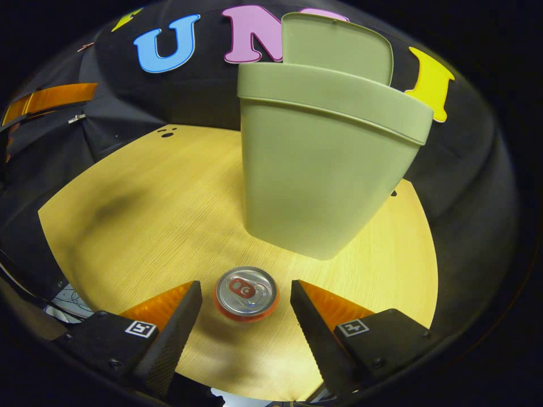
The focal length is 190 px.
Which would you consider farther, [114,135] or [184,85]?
[114,135]

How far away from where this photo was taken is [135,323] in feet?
0.170

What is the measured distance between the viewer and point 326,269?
25.6cm

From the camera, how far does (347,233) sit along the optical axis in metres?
0.212

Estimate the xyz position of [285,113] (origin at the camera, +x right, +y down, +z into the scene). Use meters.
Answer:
(0.015, -0.089, 0.141)

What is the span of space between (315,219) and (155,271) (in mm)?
246

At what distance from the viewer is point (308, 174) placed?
177 mm

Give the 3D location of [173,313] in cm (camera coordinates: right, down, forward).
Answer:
(-5.7, 7.7, 7.9)

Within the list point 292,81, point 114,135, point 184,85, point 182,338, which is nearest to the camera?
point 182,338

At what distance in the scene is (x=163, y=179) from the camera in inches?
15.06

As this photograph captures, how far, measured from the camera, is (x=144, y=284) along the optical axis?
0.635ft

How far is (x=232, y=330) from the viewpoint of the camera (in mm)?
171

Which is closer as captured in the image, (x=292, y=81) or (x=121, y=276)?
(x=292, y=81)

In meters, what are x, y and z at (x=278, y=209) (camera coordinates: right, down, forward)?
(0.008, 0.008, 0.230)

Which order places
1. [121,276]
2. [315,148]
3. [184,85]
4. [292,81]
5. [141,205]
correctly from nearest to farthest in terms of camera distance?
[292,81] → [315,148] → [121,276] → [141,205] → [184,85]

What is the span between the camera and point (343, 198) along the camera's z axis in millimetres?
180

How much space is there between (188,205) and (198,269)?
0.504 ft

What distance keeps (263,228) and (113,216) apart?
1.054 feet

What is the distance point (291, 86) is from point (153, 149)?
57.6cm

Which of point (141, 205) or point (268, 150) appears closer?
point (268, 150)

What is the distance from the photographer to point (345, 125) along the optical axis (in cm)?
12.9

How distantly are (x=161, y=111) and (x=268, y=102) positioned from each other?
77.1cm

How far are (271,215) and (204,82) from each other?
1.878 feet
